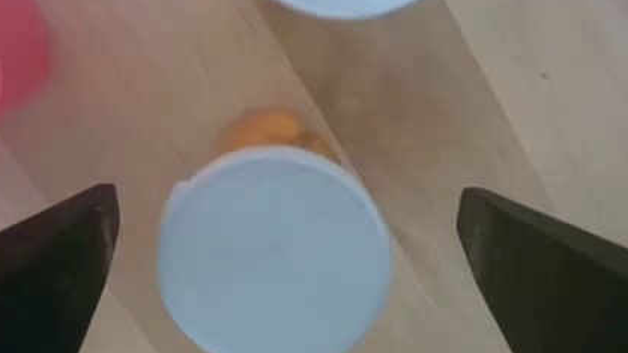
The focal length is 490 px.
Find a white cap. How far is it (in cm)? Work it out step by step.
Location: (277, 262)
Endpoints: (160, 259), (389, 259)
Size in the image = 389 - 160 = 229 px
Physical size ≈ 4.4 cm
Distance from the camera = focal length * physical size / size in the image = 490 * 4.4 / 229 = 9.4 cm
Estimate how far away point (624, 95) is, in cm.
14.5
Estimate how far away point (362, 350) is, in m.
0.17
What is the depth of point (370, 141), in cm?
15.3
